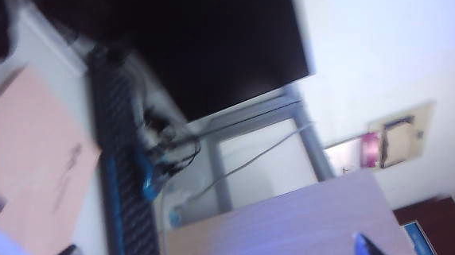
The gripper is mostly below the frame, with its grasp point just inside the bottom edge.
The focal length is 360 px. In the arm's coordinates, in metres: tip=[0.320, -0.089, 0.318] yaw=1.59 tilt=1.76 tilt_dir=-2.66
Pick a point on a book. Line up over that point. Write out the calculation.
Book: pixel (36, 168)
Spot straight below the gripper: left of the image
Gap right in the image ~ -0.049 m (measured in the arm's xy plane; from this camera angle, the point appears right of the landing spot)
Gap up in the image ~ 0.295 m
Image right, in the arm's axes = (cos(yaw), sin(yaw)) = (cos(1.59), sin(1.59)) = (-0.019, 1.000)
Image up, in the arm's axes = (-sin(yaw), cos(yaw)) = (-1.000, -0.019)
Move = gap right * image right + gap up * image up = -0.049 * (-0.019, 1.000) + 0.295 * (-1.000, -0.019) = (-0.294, -0.055) m
Goal = tip + move = (0.320, -0.089) + (-0.294, -0.055) = (0.026, -0.144) m
Distance to move = sqrt((-0.294)**2 + (-0.055)**2) = 0.299 m
Lined up before moving (within 0.02 m)? 0.299 >= 0.02, so no
